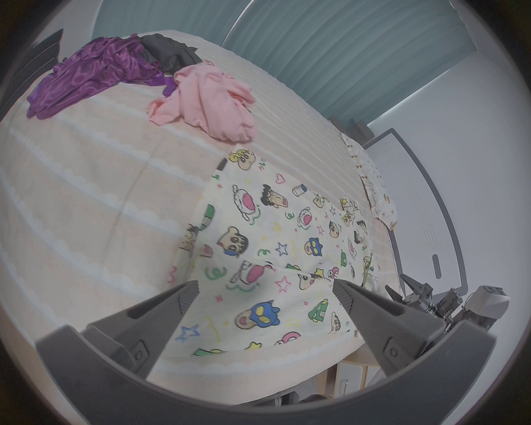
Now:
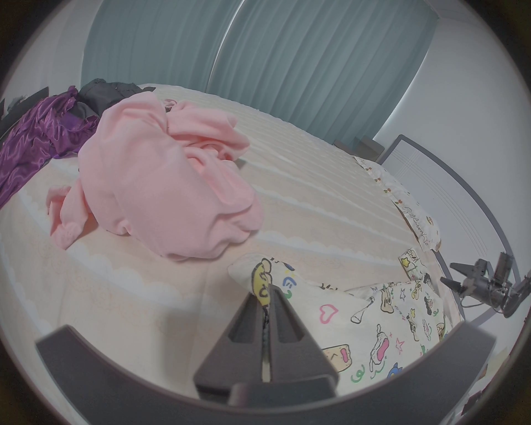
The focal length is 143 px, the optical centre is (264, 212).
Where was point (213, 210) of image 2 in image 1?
[241, 121]
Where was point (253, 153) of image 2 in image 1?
[255, 107]
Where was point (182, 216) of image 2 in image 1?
[231, 120]
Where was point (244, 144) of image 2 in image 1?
[252, 101]
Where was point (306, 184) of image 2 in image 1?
[284, 133]
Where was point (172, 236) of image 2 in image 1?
[225, 125]
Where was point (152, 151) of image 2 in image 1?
[222, 96]
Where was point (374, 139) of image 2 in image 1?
[368, 125]
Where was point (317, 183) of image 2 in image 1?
[293, 136]
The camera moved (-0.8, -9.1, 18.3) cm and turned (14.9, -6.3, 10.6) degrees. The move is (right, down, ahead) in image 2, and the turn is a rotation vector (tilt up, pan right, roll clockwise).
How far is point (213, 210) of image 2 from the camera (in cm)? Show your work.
In image 1: (241, 121)
Lens distortion: too large to triangulate
Estimated depth ≈ 8.5 cm
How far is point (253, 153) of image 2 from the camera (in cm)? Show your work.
In image 1: (255, 107)
Lens distortion: too large to triangulate
Estimated depth ≈ 28.3 cm
